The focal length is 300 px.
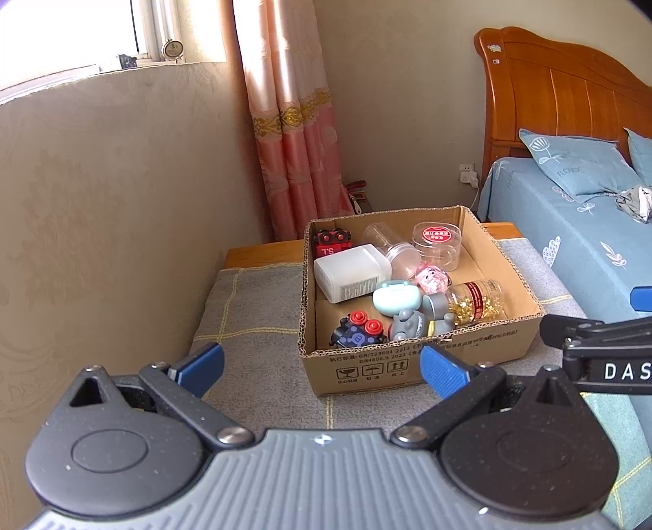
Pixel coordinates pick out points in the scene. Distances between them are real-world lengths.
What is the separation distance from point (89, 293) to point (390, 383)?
312 mm

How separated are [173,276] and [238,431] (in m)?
0.370

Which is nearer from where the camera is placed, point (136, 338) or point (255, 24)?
point (136, 338)

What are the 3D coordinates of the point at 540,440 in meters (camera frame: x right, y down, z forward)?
(0.049, 0.037, 0.047)

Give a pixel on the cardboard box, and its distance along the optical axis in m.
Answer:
(412, 359), 0.270 m

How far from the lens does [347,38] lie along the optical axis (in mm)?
1001

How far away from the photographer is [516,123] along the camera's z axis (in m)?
1.005

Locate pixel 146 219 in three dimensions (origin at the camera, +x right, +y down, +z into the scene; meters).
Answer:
(-0.215, -0.067, 0.326)

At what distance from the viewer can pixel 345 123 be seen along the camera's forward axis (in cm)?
125.3

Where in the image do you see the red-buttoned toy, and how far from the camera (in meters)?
(359, 328), 0.320 meters

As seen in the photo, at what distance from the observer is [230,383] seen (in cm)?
32.9

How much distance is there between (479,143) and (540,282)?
1.169 meters

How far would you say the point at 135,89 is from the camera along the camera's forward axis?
0.273m

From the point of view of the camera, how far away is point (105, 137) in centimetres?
23.8

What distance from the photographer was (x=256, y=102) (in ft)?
2.009

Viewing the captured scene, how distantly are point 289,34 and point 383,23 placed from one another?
74.4cm

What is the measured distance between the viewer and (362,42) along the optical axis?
39.67 inches

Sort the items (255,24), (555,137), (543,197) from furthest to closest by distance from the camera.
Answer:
(555,137), (543,197), (255,24)

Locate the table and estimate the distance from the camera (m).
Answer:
[253, 326], 0.391 m
